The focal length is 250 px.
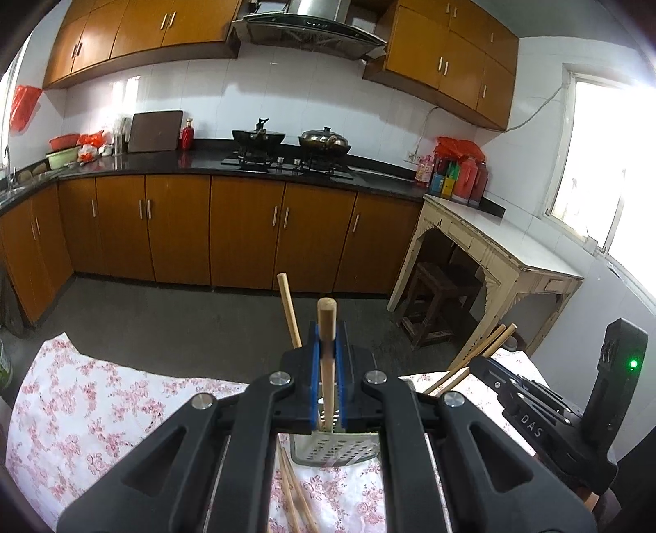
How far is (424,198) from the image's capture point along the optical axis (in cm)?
129.6

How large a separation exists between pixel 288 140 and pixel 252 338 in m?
1.27

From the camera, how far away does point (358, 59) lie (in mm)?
1289

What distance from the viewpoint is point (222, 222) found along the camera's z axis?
3.943 feet

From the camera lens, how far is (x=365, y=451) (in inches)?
9.61

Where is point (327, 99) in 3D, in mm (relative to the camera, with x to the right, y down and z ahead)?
(1, -1143, 1433)

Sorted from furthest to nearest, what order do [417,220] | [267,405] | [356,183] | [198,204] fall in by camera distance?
1. [417,220]
2. [356,183]
3. [198,204]
4. [267,405]

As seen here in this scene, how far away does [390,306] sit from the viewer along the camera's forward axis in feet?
5.31

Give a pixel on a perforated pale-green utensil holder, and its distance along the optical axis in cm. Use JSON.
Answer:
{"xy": [334, 451], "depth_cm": 23.0}

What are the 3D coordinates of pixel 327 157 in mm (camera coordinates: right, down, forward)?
(-1, -638, 1361)

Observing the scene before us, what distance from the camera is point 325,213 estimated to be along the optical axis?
4.234 feet

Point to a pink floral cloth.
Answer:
[82, 410]

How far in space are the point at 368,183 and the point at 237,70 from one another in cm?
117.8

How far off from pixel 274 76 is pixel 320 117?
0.44m

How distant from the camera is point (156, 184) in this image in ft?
3.28

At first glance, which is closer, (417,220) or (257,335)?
(257,335)

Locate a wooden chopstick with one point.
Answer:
(326,328)

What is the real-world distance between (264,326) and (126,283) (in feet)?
3.29

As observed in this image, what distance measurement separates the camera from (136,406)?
0.833 feet

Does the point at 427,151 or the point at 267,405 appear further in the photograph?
the point at 427,151

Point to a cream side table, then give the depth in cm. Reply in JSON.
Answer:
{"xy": [492, 254], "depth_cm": 81.5}
